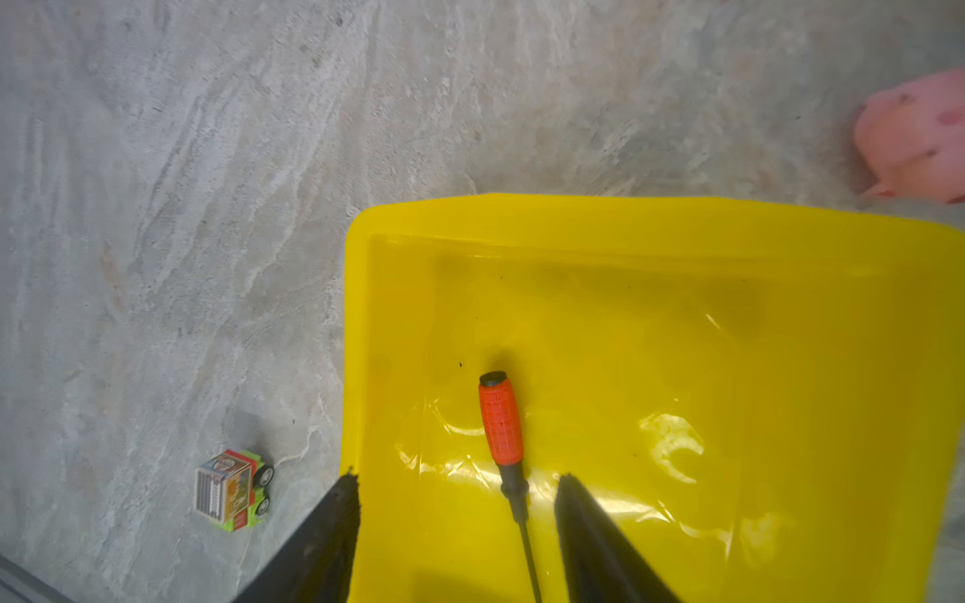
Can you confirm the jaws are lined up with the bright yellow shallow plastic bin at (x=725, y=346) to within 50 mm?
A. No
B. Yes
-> A
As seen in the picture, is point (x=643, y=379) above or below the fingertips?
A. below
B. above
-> B
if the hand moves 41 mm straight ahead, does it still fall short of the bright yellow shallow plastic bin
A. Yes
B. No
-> A
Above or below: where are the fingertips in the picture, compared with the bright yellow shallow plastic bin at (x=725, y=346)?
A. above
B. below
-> B
